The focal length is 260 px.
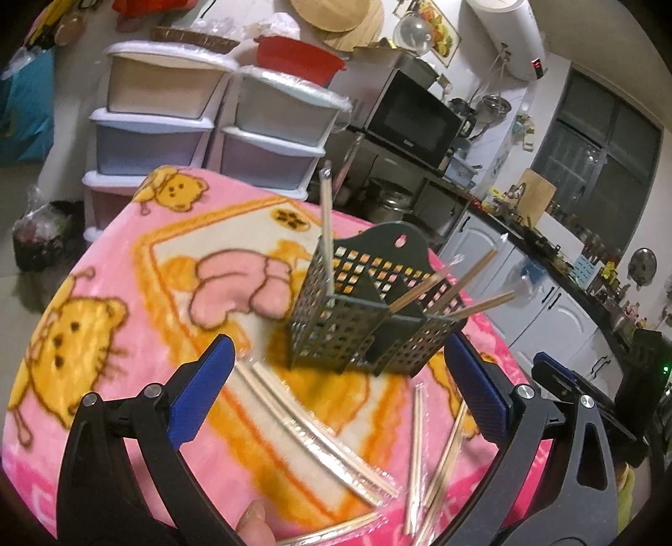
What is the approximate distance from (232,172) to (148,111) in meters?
0.312

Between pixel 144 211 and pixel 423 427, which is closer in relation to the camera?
pixel 423 427

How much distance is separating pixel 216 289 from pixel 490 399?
1.000 feet

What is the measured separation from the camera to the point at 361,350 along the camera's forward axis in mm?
261

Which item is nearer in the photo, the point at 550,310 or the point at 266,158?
the point at 266,158

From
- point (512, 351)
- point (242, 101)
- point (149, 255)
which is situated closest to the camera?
point (149, 255)

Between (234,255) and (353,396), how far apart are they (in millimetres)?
255

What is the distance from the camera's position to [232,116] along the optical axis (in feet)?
1.840

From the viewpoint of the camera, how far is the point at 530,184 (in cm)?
158.5

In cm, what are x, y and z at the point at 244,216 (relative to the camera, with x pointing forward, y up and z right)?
(47.0, 9.8, -17.4)

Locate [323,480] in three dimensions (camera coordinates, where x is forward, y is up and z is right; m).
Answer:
(0.165, -0.181, -0.010)

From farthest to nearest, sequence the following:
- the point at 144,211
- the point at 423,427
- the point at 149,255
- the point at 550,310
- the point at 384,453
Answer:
the point at 550,310
the point at 144,211
the point at 149,255
the point at 423,427
the point at 384,453

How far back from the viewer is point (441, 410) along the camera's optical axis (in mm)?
281

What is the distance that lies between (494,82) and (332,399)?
236.0cm

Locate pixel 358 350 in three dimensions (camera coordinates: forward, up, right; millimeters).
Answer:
(259, -85, 24)

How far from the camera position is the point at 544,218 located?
1574 mm

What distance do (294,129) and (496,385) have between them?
739 mm

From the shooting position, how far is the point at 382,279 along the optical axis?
0.299 m

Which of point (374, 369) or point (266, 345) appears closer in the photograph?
point (266, 345)

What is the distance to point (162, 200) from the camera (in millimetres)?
396

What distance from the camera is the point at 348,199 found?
47.16 inches

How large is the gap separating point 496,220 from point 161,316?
70.49 inches

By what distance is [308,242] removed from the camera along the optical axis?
1.623 ft
